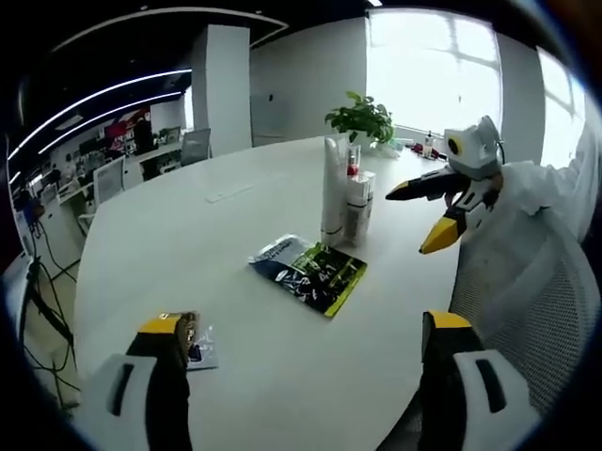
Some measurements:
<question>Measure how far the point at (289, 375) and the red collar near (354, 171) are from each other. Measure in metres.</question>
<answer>It comes to 0.295 m.</answer>
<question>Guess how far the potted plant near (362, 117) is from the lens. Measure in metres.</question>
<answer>About 0.906 m.</answer>
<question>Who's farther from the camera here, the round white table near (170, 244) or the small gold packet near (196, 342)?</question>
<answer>My answer is the round white table.</answer>
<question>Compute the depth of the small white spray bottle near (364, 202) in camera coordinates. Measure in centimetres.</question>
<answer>The depth is 29.1 cm.</answer>
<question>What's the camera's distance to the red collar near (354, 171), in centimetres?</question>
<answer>Its depth is about 30.3 cm.</answer>
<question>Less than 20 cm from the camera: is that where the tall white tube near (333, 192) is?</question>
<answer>No</answer>
